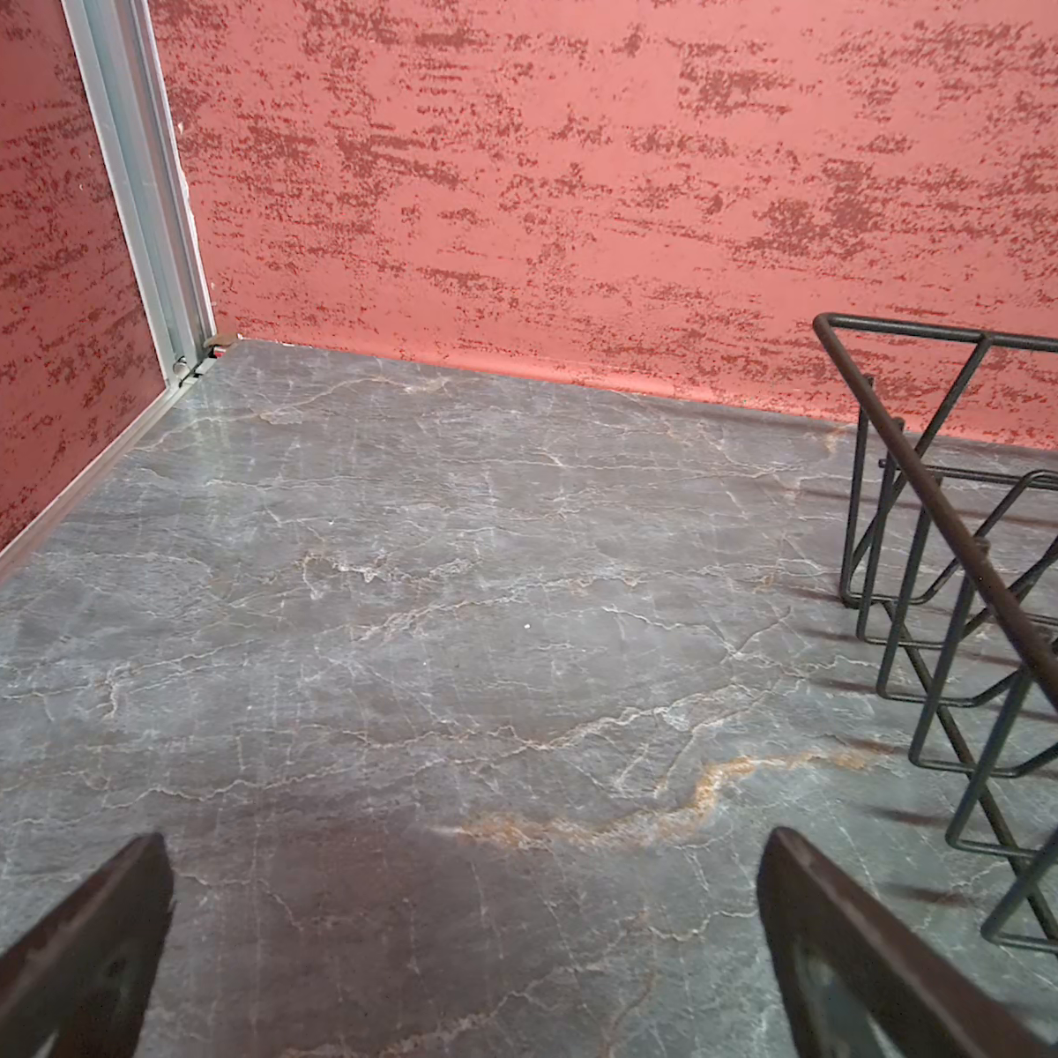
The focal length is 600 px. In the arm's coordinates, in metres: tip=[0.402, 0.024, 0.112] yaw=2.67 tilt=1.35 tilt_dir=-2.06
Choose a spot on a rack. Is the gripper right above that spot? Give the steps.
Rack: pixel (998, 586)
Going straight down, the gripper lands at: (439, 1036)
Offset right in the picture ≈ 0.118 m
Offset up in the picture ≈ 0.051 m
Picture right, in the arm's axes = (cos(yaw), sin(yaw)) = (cos(2.67), sin(2.67)) = (-0.891, 0.454)
Picture up, in the arm's axes = (-sin(yaw), cos(yaw)) = (-0.454, -0.891)
Move = offset right × picture right + offset up × picture up = 0.118 × (-0.891, 0.454) + 0.051 × (-0.454, -0.891) = (-0.128, 0.008) m
Goal = tip + move = (0.402, 0.024) + (-0.128, 0.008) = (0.274, 0.032) m
Distance to move = √((-0.128)² + 0.008²) = 0.128 m
Lined up (within 0.02 m)? 0.128 ≥ 0.02, so no
